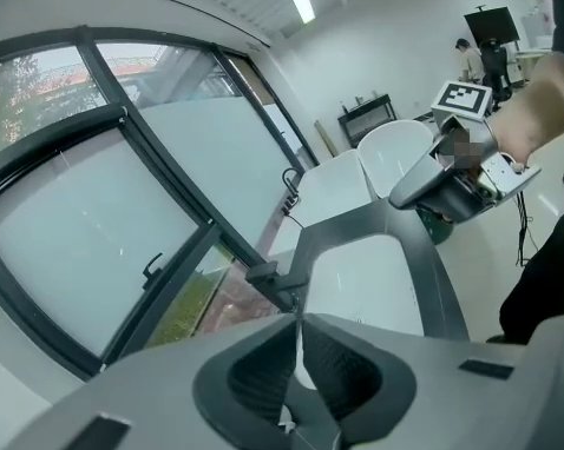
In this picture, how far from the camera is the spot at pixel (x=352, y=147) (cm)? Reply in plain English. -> The distance between the lens and the spot at pixel (x=352, y=147) is 411.4 cm.
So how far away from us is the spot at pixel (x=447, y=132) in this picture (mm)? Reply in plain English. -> Seen from the camera, the spot at pixel (x=447, y=132) lies at a depth of 173 mm.
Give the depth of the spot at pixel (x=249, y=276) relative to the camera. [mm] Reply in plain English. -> The spot at pixel (x=249, y=276) sits 572 mm from the camera.
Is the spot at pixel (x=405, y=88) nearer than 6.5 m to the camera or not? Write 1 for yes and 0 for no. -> 1
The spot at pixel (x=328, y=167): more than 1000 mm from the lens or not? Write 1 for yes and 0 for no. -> 1
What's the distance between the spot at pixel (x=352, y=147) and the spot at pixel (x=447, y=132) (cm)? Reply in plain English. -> The 3D distance between the spot at pixel (x=352, y=147) and the spot at pixel (x=447, y=132) comes to 462.2 cm.
